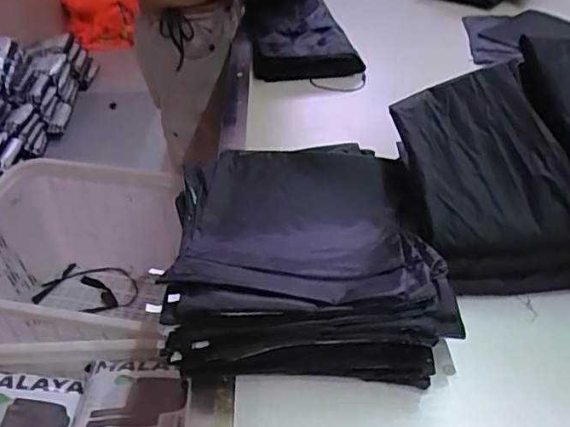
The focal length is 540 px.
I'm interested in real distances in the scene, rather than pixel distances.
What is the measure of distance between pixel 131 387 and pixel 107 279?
0.768 metres

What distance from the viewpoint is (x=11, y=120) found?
2.114m

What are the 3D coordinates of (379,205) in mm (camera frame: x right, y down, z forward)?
(134, -12, 773)

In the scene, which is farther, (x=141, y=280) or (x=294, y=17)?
(x=141, y=280)

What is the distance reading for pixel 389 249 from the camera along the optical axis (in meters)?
0.665

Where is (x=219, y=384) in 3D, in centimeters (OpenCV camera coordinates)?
(-7.1, 18.5, 58.9)

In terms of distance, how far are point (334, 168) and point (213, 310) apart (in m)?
0.351

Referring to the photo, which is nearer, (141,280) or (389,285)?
(389,285)

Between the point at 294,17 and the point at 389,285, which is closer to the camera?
the point at 389,285

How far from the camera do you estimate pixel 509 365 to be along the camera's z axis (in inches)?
23.75

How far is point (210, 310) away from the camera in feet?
1.816

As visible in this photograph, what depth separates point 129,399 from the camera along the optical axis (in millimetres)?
1014

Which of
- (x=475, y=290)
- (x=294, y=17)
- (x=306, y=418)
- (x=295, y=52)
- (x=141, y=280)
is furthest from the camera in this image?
(x=141, y=280)

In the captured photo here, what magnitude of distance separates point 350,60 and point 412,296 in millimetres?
747

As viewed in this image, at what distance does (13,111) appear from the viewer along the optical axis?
2.078m

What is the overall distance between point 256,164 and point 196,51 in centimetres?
57.4

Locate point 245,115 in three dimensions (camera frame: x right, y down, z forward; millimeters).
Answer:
(-84, -210, 1158)

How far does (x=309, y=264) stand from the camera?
2.147 feet

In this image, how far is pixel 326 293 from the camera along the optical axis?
0.591 metres

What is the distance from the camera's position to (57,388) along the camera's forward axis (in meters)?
1.107

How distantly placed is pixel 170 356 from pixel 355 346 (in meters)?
0.208

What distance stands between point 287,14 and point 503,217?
3.128ft

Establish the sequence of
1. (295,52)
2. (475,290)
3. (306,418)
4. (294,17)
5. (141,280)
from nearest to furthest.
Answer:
1. (306,418)
2. (475,290)
3. (295,52)
4. (294,17)
5. (141,280)
